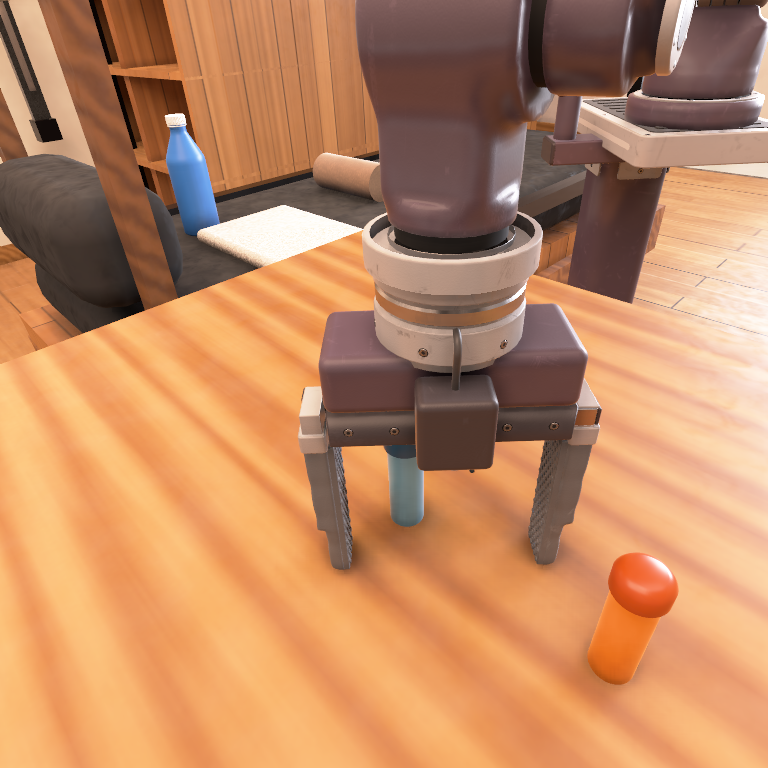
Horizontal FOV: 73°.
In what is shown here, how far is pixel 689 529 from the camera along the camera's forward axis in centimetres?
32.5

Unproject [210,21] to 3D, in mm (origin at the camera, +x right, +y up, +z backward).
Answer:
(-700, 1463, -2106)

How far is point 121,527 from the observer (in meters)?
0.347

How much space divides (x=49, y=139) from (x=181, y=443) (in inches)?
121.49

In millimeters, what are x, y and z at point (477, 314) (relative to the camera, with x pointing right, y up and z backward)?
(34, 26, -192)

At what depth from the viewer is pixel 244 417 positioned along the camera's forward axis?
43.7 centimetres

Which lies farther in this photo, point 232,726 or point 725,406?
point 725,406

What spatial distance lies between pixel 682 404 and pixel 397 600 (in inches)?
11.39

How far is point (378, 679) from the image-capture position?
26.0 centimetres

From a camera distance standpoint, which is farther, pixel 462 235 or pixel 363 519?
pixel 363 519

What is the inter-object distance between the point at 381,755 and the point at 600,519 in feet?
0.623

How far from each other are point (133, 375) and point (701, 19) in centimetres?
63.7

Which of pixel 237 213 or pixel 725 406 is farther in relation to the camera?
pixel 237 213

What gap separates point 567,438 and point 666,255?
2912 millimetres

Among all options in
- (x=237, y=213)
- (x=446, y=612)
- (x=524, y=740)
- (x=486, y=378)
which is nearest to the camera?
(x=486, y=378)

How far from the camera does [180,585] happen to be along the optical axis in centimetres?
30.9

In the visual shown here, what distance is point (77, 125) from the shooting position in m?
3.017

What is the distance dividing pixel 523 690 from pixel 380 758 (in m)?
0.075

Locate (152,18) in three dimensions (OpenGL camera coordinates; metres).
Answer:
(-1.100, 1.737, -2.480)

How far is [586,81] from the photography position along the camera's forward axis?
14.4 centimetres

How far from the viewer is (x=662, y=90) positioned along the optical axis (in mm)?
525

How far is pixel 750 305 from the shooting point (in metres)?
2.234

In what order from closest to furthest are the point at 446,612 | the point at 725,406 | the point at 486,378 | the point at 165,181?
1. the point at 486,378
2. the point at 446,612
3. the point at 725,406
4. the point at 165,181
